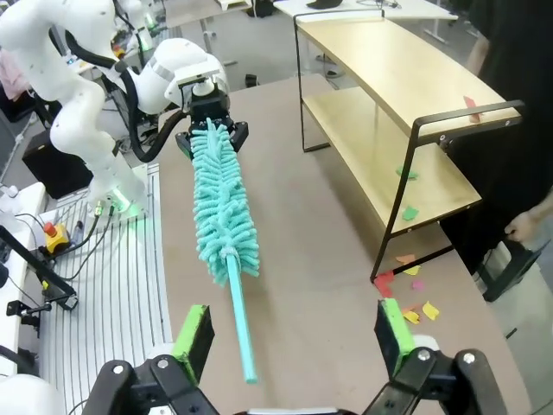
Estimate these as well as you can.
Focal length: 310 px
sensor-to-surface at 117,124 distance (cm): 241.2
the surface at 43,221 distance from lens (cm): 105.7
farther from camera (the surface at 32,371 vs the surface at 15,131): surface at 15,131
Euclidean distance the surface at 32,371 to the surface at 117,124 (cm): 224.0
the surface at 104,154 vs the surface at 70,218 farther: surface at 70,218
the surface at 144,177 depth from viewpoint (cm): 106.3
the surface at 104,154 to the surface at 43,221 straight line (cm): 54.5
